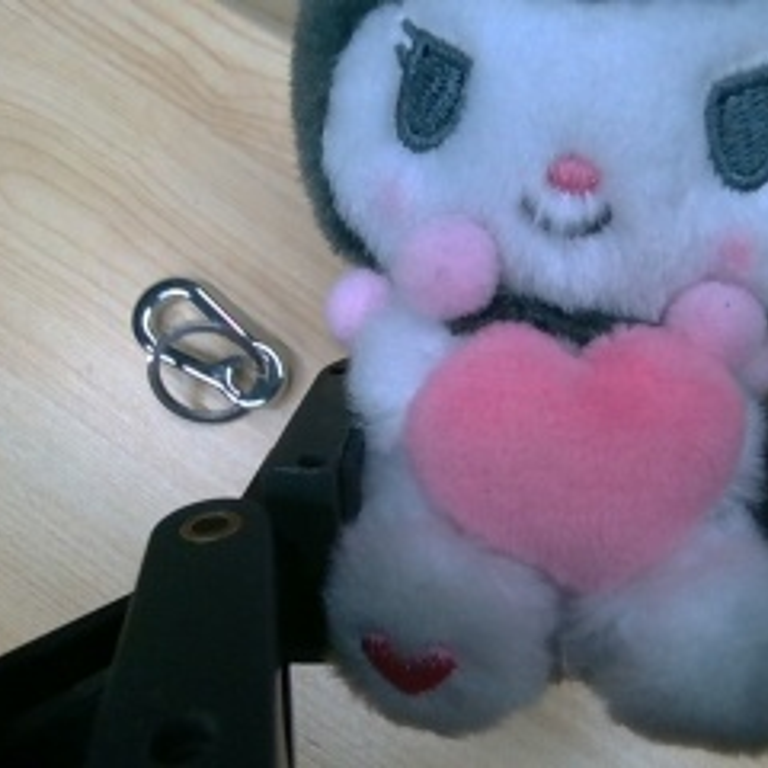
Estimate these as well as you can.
Would sliding the pink heart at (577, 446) a little leftward in the image bring it nearer to the silver carabiner?
yes

For an observer way out past the silver carabiner and the plush toy, facing the camera, which would be the foreground object, the silver carabiner or the plush toy?
the silver carabiner

Could the gripper sweep through the whole left half of the photo and hit the silver carabiner?
yes

Would the centre of the photo get closer to the pink heart if the pink heart were nudged slightly leftward?
yes

